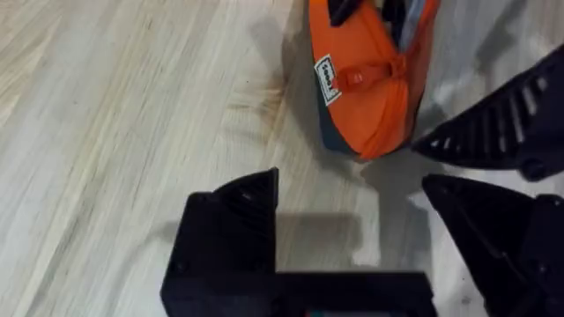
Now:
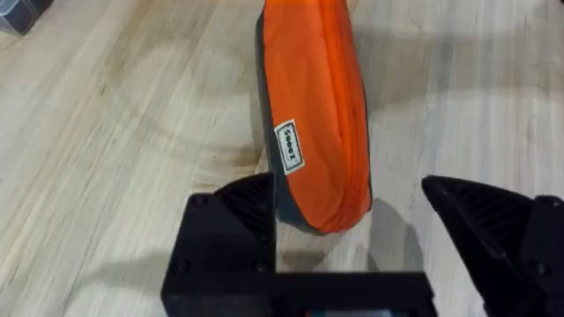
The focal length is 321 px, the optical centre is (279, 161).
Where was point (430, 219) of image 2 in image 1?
hidden
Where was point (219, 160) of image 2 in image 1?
[252, 84]
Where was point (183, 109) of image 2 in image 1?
[219, 39]
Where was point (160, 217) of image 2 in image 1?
[203, 132]
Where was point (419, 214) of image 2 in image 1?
hidden
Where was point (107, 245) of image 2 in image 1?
[161, 154]
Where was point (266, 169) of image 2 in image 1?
[294, 92]
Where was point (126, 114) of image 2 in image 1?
[170, 45]
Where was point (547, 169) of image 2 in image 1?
out of view
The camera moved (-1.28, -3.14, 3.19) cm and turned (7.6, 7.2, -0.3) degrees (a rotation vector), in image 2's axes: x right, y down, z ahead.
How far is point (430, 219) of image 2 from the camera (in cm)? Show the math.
Same point in image 1: hidden, so can't triangulate
Depth by eye ~ 27.9 cm
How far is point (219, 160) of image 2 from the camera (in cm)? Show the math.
Same point in image 1: (252, 84)
Lens distortion: small
Without the rotation = (252, 84) rotated by (-7.6, -7.2, 0.3) degrees = (212, 127)
Parallax in y = 127 - 160 = -33 px
Pixels from centre = 127 - 161 = -34 px
Depth = (focal length * move down - pixels from centre * move ahead) / parallax = (321 * (-3.14) - (-34) * 3.19) / (-33) = (-1007.94 - (-108.46)) / (-33) = -899.48 / (-33) = 27.3 cm
